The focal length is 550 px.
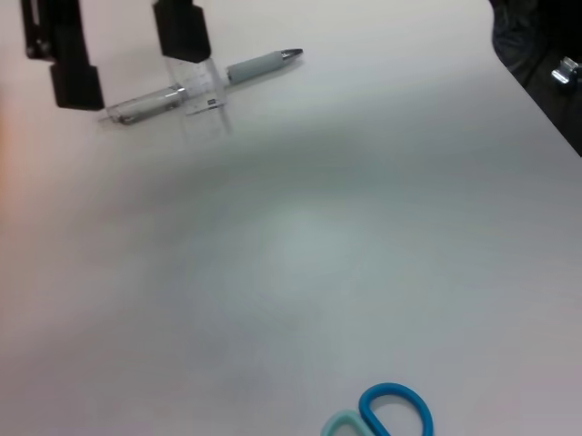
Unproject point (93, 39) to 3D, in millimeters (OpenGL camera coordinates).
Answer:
(-150, 142, -437)

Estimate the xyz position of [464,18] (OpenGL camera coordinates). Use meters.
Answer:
(0.128, 0.144, -0.400)

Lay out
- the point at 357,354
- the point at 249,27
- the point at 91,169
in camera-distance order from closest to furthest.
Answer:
1. the point at 357,354
2. the point at 91,169
3. the point at 249,27

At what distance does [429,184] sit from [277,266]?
3.98 inches

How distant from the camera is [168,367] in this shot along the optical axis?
279 mm

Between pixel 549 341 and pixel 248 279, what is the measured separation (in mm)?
152

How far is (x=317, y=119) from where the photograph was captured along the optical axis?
0.362m

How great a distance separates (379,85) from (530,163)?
0.109 meters

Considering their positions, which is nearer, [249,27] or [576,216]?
[576,216]

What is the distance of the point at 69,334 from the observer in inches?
11.68

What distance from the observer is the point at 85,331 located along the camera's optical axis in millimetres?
297

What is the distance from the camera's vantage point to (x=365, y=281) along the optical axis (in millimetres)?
293

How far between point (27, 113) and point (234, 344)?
0.240 m

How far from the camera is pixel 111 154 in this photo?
0.366 metres

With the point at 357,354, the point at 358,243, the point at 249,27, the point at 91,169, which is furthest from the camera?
the point at 249,27

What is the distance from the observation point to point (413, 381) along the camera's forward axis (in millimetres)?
261

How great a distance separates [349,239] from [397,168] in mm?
57

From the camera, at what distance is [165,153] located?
36.2 cm

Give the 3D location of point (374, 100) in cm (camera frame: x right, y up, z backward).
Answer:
(5.9, 7.9, -36.5)

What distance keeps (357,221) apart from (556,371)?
0.401 ft

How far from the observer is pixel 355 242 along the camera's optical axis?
1.006 ft

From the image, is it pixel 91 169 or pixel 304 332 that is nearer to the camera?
pixel 304 332

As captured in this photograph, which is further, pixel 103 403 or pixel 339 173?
pixel 339 173
